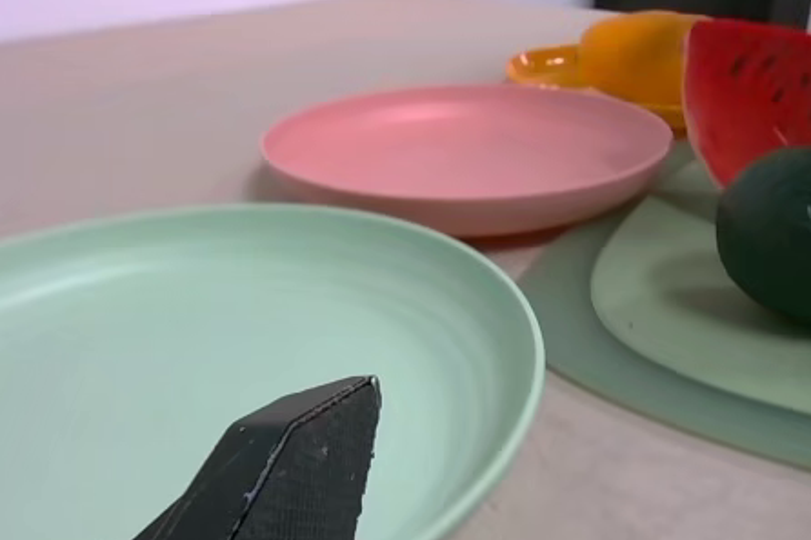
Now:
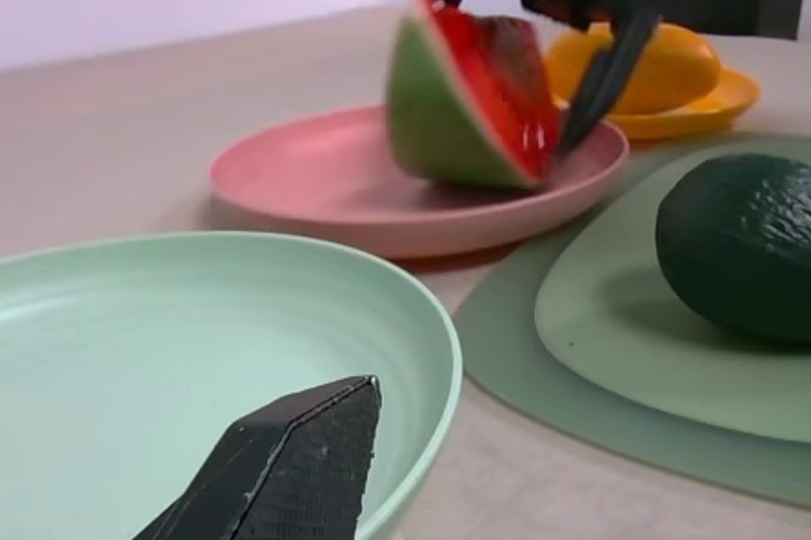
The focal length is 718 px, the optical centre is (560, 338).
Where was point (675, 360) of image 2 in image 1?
[733, 344]
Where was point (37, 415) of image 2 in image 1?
[115, 377]
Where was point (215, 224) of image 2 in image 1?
[271, 196]
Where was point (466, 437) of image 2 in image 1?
[538, 411]
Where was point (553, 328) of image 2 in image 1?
[612, 309]
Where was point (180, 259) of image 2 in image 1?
[242, 230]
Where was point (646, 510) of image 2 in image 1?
[719, 484]
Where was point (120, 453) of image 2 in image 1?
[203, 416]
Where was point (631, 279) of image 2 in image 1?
[685, 264]
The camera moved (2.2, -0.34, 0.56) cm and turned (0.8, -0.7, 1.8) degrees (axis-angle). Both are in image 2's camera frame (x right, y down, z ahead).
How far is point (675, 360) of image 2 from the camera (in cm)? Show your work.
In image 1: (733, 344)
Lens distortion: small
With the camera's turn undone = (733, 344) rotated by (-0.8, 0.7, -1.8) degrees = (743, 348)
Parallax in x = 743 − 675 = 68 px
Pixels from centre = 743 − 560 = 183 px
Depth = (focal length × move right − pixels from centre × move ahead) / parallax = (718 × 2.2 − 183 × 0.56) / 68 = (1579.6 − 102.48) / 68 = 1477.12 / 68 = 21.7 cm
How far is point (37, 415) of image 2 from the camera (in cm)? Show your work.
In image 1: (115, 377)
Lens distortion: too large to triangulate
Depth by eye ≈ 19.3 cm
